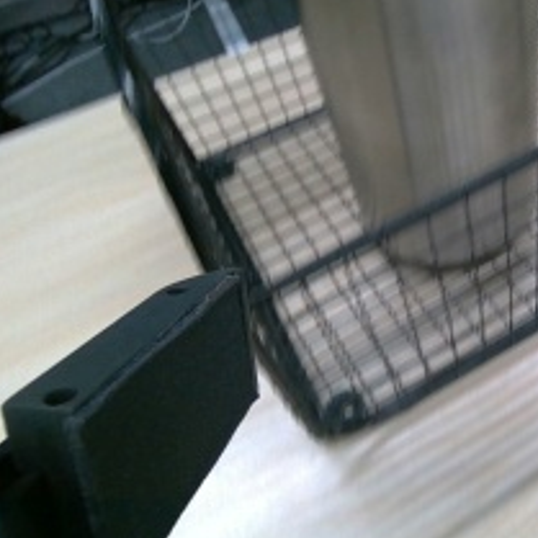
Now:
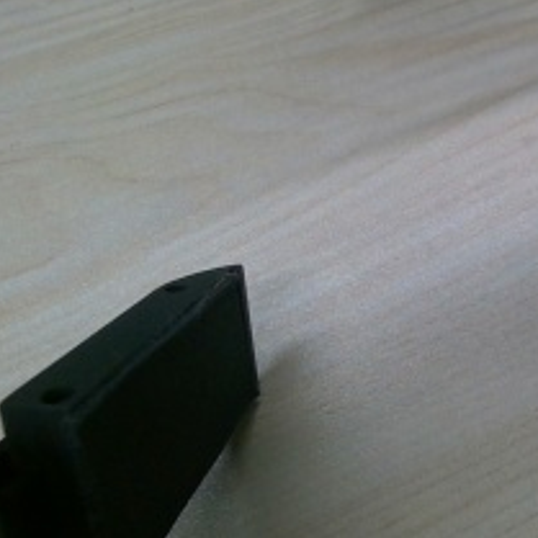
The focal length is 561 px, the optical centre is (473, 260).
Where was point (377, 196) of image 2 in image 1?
out of view
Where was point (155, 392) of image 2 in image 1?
on the gripper
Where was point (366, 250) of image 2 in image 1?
out of view
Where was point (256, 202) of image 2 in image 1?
out of view
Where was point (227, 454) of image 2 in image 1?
out of view
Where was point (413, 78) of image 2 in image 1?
[380, 532]
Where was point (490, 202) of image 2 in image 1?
out of view
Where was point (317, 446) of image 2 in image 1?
out of view
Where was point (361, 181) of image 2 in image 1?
out of view
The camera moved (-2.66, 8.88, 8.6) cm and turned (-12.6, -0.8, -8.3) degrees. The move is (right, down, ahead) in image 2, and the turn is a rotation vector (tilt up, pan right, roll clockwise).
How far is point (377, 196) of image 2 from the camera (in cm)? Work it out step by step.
In image 1: out of view, so can't triangulate
Estimated depth ≈ 11.6 cm
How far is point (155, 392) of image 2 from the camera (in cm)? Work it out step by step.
In image 1: it moves with the camera, so can't triangulate
Estimated depth ≈ 6.2 cm
